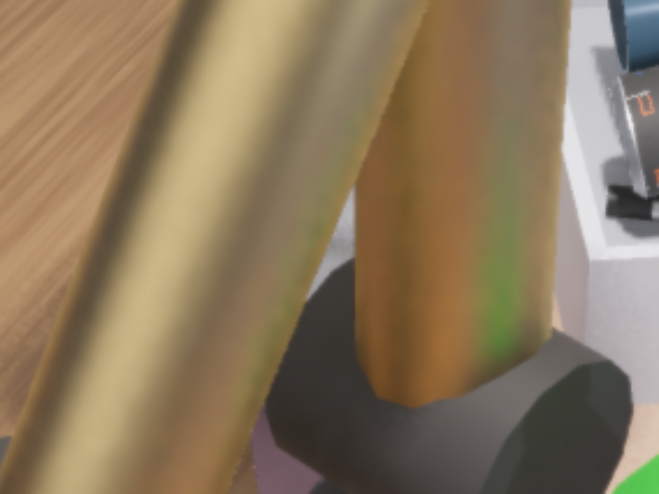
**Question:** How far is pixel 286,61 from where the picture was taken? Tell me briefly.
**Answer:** The range from the camera to pixel 286,61 is 585mm.

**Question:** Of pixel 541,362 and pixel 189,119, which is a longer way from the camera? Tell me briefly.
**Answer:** Checking pixel 541,362 against pixel 189,119, the farther from the camera turns out to be pixel 541,362.

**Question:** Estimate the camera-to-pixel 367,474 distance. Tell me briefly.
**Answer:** The camera is separated from pixel 367,474 by 723mm.

